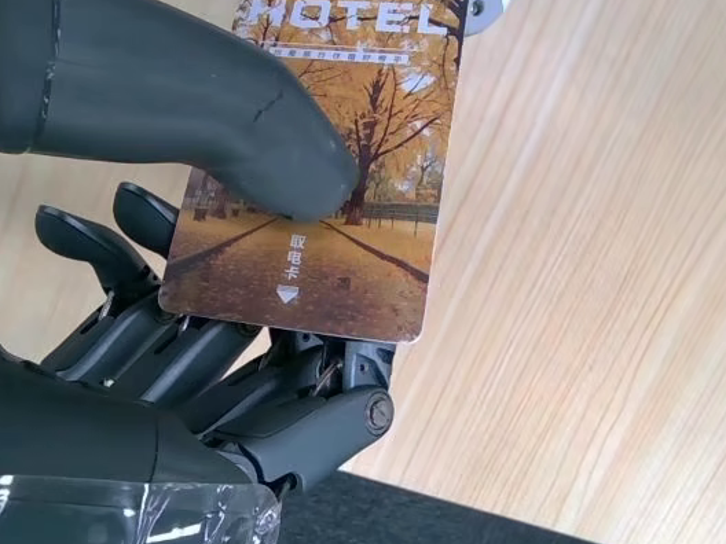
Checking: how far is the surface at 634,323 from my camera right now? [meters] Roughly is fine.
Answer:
Its depth is about 0.29m.
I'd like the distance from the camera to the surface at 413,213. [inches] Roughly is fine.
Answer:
Approximately 5in.
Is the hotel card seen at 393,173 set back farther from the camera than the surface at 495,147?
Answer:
no
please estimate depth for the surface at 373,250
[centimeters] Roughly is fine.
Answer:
The camera is 13cm from the surface at 373,250.
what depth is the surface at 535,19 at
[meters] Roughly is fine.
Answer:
0.25m from the camera.
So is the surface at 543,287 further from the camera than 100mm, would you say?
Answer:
yes
